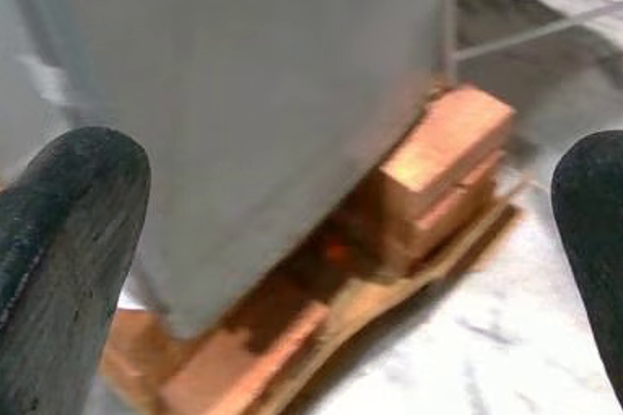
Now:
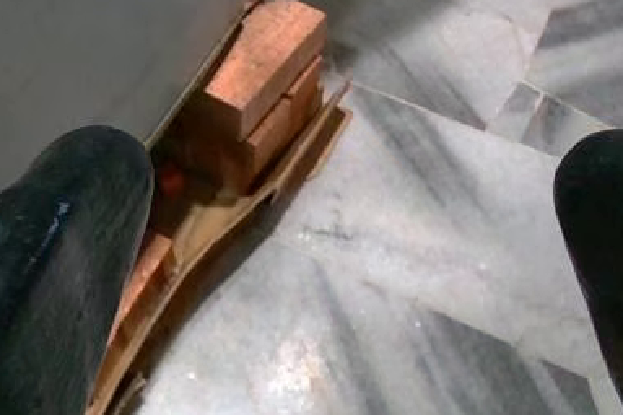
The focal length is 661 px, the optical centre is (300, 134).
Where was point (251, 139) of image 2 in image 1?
[419, 222]
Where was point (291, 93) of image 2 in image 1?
[466, 183]
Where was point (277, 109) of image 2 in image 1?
[449, 197]
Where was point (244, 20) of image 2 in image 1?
[429, 105]
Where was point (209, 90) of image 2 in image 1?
[385, 168]
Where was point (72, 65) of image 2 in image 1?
[270, 129]
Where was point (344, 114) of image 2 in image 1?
[516, 212]
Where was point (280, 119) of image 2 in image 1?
[451, 207]
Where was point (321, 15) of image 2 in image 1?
[506, 109]
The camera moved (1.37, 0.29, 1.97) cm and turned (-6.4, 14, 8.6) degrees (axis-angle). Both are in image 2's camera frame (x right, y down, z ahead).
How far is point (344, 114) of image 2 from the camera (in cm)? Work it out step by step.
Same point in image 1: (516, 212)
Lens distortion: small
Without the rotation = (516, 212) rotated by (6.4, -14, -8.6) degrees = (350, 116)
Disparity in x = 350 - 344 = 6 px, too small to triangulate
Depth ~ 101.4 cm
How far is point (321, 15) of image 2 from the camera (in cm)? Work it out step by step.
Same point in image 1: (506, 109)
Lens distortion: small
Without the rotation = (506, 109) rotated by (6.4, -14, -8.6) degrees = (329, 19)
Disparity in x = 329 - 321 = 8 px, too small to triangulate
Depth ~ 87.6 cm
